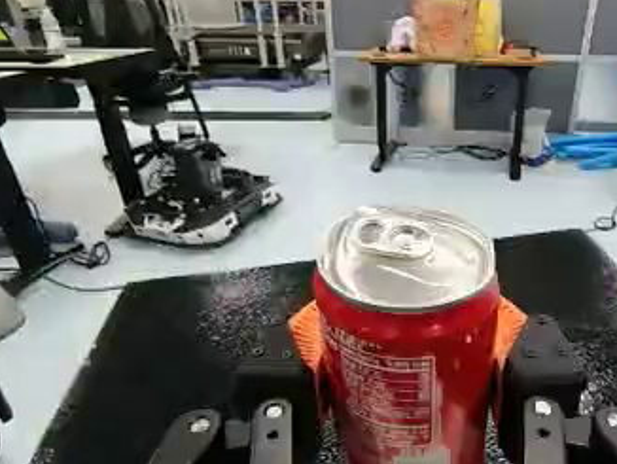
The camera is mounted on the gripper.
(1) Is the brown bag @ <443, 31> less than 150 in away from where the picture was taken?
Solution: yes
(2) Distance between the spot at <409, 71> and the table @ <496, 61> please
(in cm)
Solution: approximately 97 cm
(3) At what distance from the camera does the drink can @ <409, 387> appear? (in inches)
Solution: approximately 5 in
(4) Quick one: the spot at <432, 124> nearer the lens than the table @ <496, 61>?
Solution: no
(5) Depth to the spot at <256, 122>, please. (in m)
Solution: approximately 4.25 m
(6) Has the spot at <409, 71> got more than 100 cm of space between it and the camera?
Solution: yes
